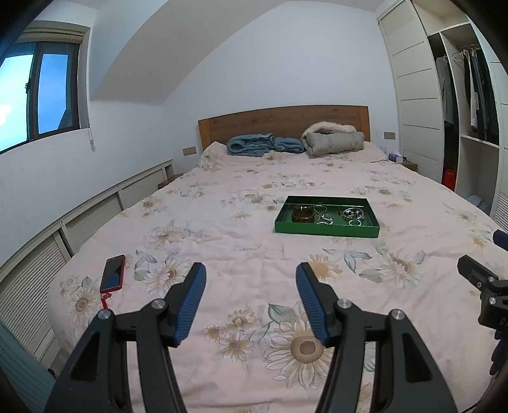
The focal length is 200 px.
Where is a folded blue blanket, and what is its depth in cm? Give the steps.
Pixel: (264, 145)
Edge pixels: (226, 147), (302, 143)
Apparent span = √((302 − 226)² + (147 − 143)²) = 76 px
True span ≈ 67.0 cm
Distance from the camera = focal length × true span / apparent span = 200 × 67.0 / 76 = 176.3 cm
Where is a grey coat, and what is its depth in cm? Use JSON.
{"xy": [333, 141], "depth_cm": 141.0}
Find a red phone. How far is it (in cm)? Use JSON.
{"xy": [113, 274], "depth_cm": 44.6}
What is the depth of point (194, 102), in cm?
188.6
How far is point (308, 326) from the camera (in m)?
0.271
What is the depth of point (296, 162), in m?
1.450
